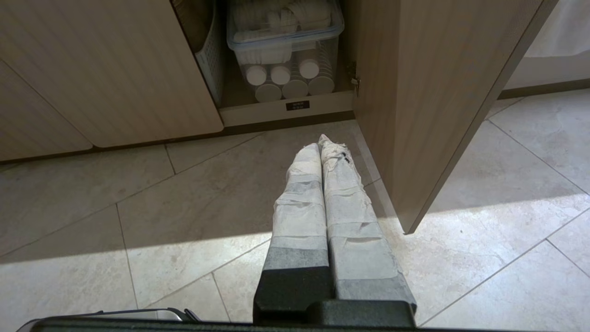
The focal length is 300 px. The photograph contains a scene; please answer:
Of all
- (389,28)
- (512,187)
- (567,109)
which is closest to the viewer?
(389,28)

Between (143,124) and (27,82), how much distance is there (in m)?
0.27

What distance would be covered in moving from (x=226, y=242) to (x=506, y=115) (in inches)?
37.07

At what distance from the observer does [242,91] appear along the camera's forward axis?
3.114ft

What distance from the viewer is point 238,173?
35.37 inches

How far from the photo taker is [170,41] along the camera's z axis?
0.67 metres

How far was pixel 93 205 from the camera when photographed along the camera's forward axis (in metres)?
0.88

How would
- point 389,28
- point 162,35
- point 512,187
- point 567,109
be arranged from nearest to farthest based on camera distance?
point 389,28, point 162,35, point 512,187, point 567,109

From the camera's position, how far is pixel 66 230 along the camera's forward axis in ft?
2.76

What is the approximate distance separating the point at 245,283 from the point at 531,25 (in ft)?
2.26

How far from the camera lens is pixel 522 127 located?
0.90 meters

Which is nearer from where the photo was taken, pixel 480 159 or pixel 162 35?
pixel 162 35

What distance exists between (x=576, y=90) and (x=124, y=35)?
4.412ft

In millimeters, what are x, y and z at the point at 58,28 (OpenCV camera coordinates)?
(-503, -292, 619)

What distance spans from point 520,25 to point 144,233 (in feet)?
2.91

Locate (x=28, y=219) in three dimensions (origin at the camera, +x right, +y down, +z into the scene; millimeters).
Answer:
(-800, 158, 873)

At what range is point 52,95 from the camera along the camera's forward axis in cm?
75.6

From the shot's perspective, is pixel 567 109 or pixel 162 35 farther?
pixel 567 109

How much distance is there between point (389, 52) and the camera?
0.57 meters

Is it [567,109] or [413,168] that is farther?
[567,109]

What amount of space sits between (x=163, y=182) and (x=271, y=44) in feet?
1.71

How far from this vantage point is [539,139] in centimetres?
86.7

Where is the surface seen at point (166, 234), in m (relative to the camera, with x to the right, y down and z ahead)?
(-0.356, 0.186, 0.804)
